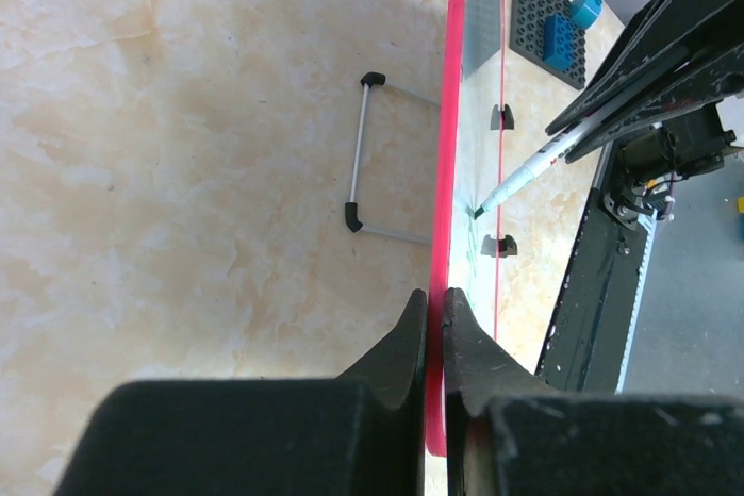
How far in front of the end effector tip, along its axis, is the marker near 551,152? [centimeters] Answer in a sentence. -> Along where the gripper points, the separation between its tips and the marker near 551,152 is 9.7 cm.
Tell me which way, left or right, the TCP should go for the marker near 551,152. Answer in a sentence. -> To center on the marker near 551,152, the arm must translate right.
